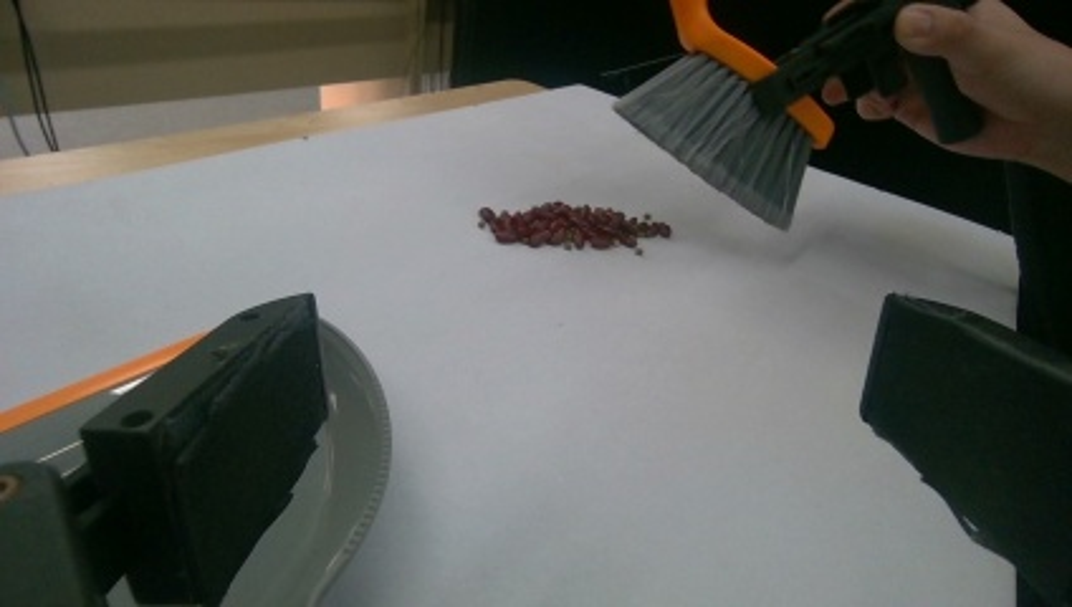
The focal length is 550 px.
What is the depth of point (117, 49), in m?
1.25
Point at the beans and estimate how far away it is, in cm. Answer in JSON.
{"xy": [567, 226], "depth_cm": 38.0}
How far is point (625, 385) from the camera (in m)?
0.26
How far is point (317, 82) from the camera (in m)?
1.62
